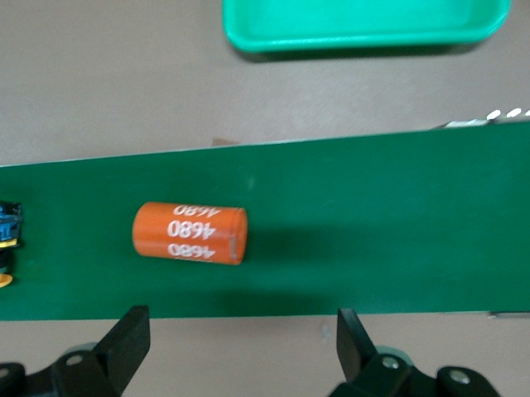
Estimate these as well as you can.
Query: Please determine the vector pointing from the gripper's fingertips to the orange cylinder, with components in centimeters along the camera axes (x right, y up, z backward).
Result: [-3.5, 3.5, -6.8]
